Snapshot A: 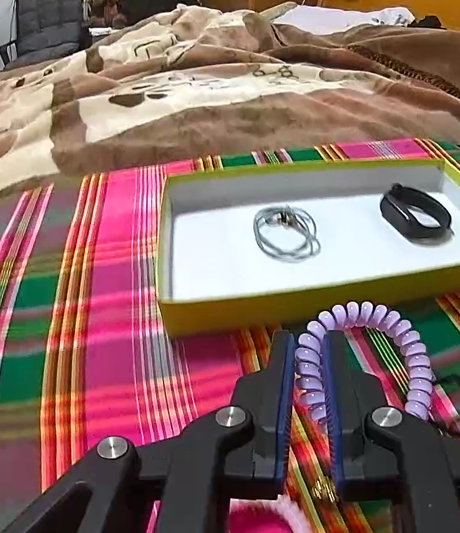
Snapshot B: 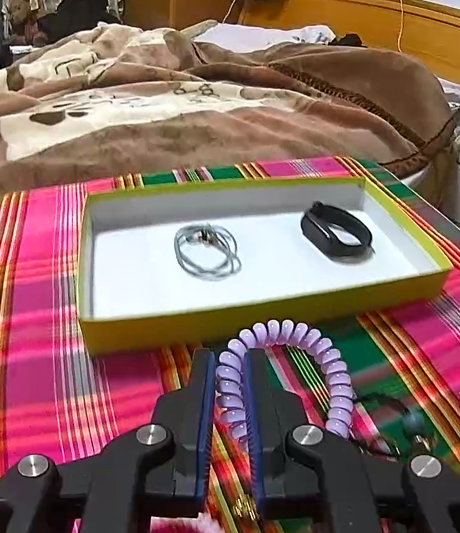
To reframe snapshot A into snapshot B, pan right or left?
Right

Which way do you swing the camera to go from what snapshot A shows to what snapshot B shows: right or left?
Right

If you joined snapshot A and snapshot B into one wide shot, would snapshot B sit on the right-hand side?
Yes

